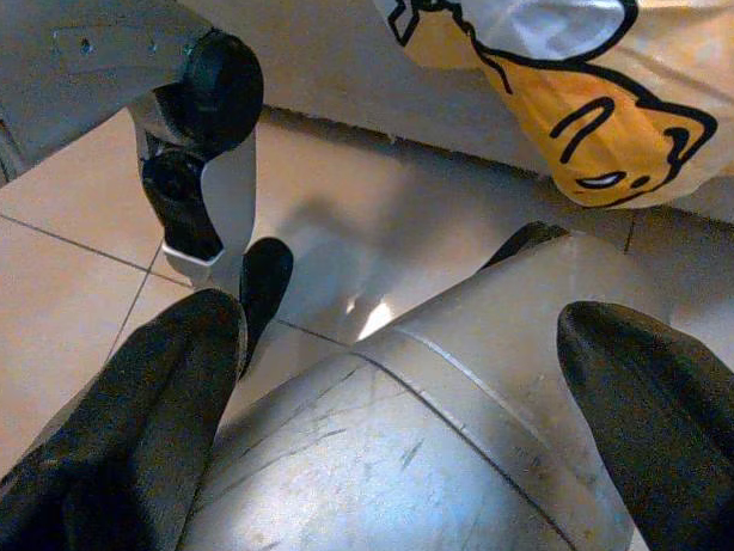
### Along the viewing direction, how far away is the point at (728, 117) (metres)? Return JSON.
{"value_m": 0.251}

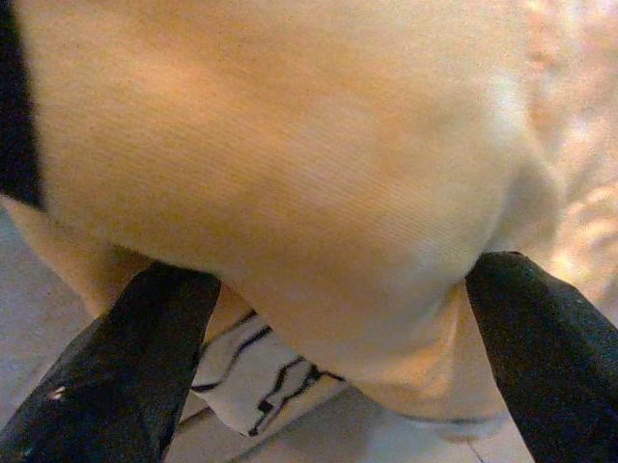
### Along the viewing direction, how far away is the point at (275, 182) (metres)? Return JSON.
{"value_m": 0.057}

